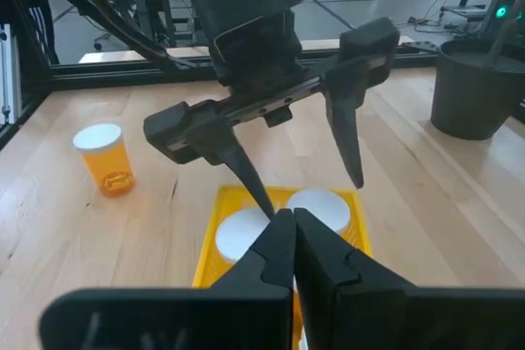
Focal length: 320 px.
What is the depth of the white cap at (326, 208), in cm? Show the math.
Actual size ≈ 4.4 cm
Endpoints: (295, 192), (349, 220)
Size in pixels = sqrt((349 - 295)^2 + (220 - 192)^2) = 61 px
Distance = focal length * actual size / size in pixels = 320 * 4.4 / 61 = 23.1 cm
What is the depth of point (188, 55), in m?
0.616
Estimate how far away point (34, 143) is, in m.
0.412
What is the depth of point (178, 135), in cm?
22.0
